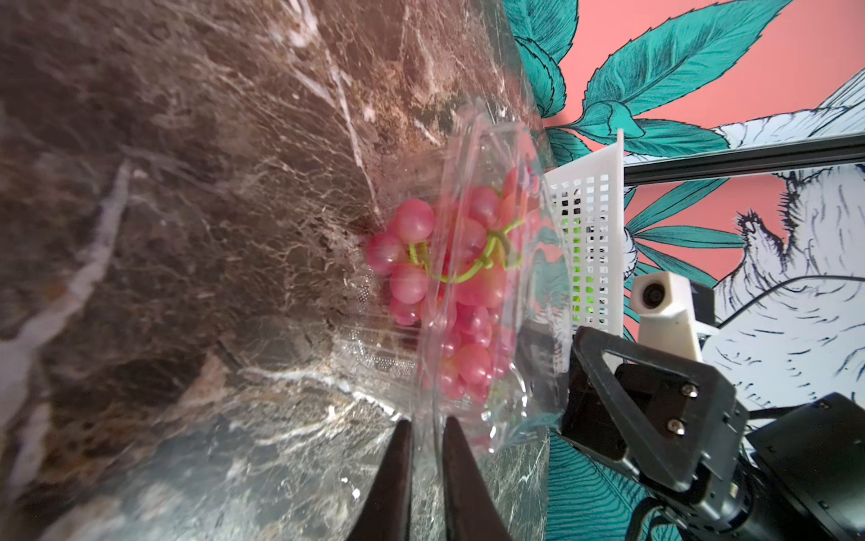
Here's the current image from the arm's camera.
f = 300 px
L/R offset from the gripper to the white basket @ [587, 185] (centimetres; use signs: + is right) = 18.5
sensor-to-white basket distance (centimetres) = 34.4
